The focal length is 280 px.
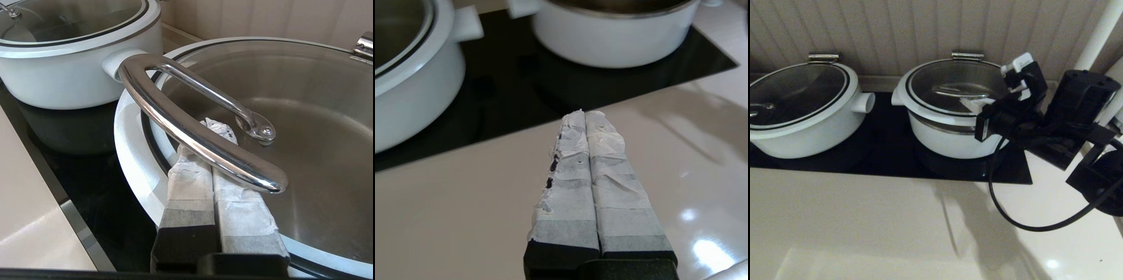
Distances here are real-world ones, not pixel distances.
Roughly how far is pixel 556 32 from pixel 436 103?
23.2 centimetres

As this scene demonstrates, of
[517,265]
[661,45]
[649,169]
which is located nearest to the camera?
[517,265]

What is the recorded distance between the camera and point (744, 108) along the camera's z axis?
460 millimetres

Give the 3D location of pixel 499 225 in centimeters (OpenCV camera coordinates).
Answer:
(-7.7, 10.8, 35.4)

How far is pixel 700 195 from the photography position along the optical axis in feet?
1.23

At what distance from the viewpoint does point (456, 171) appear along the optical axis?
1.302ft

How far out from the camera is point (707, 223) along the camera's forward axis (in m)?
0.35

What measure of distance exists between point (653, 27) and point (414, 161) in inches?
16.47

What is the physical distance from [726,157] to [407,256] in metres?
0.44

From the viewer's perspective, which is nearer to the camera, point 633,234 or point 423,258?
point 633,234

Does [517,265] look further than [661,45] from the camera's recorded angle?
No

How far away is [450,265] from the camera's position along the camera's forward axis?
325 millimetres

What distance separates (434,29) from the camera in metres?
0.40

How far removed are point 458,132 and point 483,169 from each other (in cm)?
8.2

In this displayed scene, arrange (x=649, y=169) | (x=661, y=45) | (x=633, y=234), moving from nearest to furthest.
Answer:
(x=633, y=234) → (x=649, y=169) → (x=661, y=45)

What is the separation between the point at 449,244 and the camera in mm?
339

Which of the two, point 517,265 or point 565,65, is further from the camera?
point 565,65

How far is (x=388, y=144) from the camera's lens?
0.40 m

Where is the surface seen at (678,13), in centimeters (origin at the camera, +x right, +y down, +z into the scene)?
(18.7, -20.2, 44.4)

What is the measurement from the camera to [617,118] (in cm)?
45.5

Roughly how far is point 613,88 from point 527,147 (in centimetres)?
19.0

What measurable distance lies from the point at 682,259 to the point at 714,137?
0.648 feet

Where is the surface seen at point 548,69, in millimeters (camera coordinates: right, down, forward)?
(-23, -133, 525)
